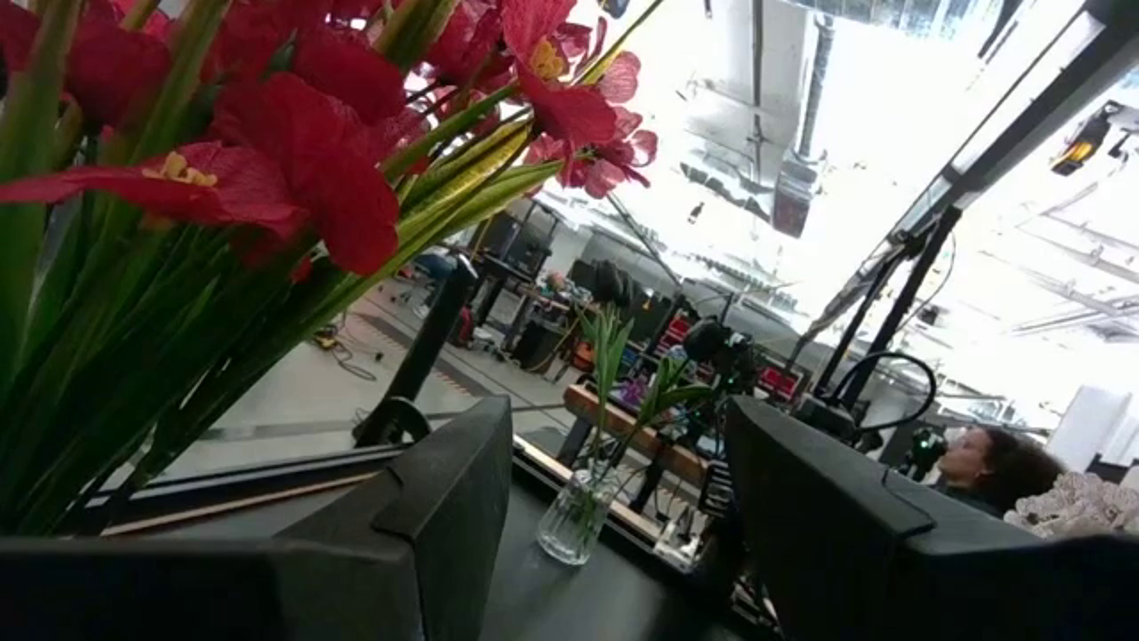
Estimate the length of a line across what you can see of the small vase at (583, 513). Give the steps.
True size ≈ 6.4 cm
Endpoints: (553, 502), (605, 522)
Size in the image = √((605 − 553)² + (522 − 502)²) = 56 px
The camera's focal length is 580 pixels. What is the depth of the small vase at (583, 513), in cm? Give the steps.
Distance from the camera = focal length × true size ÷ size in the image = 580 × 6.4 ÷ 56 = 66.3 cm
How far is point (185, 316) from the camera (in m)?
0.12
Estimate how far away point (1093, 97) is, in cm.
172.5
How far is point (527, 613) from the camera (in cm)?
50.5
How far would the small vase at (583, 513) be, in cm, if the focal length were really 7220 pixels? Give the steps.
Distance from the camera = focal length × true size ÷ size in the image = 7220 × 6.4 ÷ 56 = 825.1 cm
